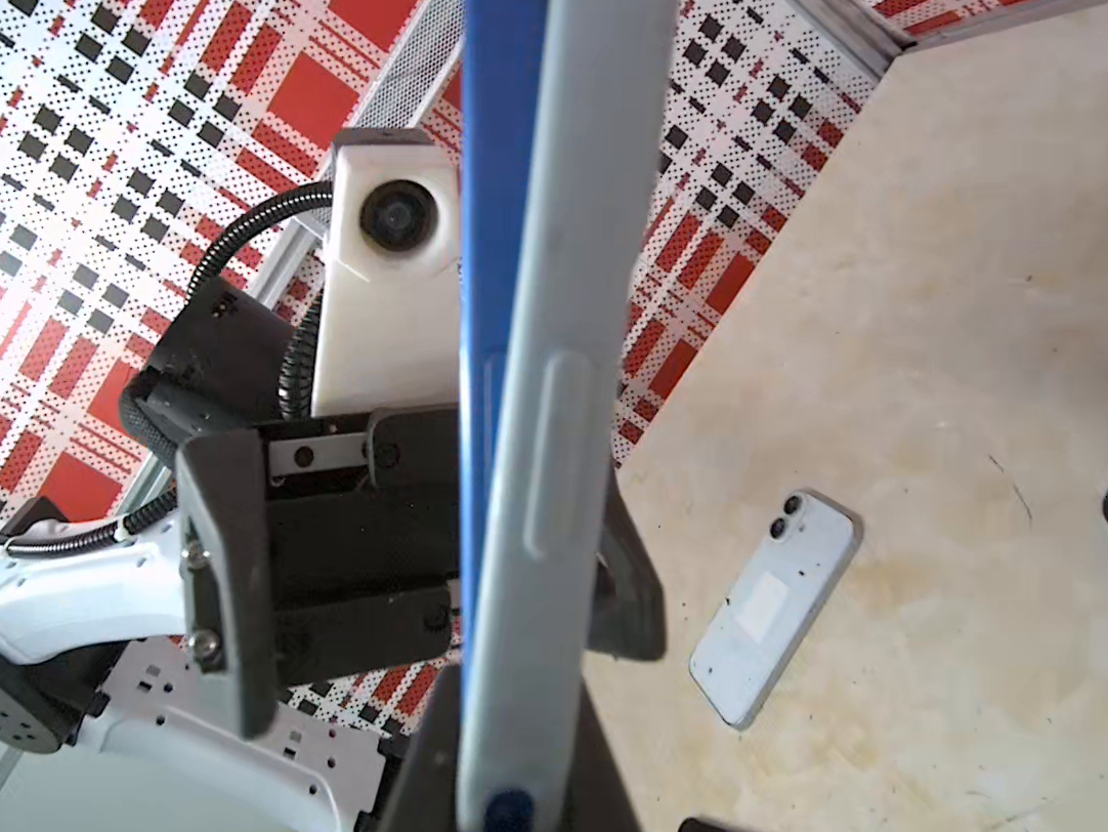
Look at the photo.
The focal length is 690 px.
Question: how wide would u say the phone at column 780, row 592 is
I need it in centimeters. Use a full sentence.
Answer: The span of the phone at column 780, row 592 from edge to edge is 5.9 centimeters.

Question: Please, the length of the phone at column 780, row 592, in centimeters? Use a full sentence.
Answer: A ruler laid along the phone at column 780, row 592 would read about 14.7 centimeters.

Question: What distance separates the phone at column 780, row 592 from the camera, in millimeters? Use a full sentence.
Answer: Seen from the camera, the phone at column 780, row 592 lies at a depth of 457 millimeters.

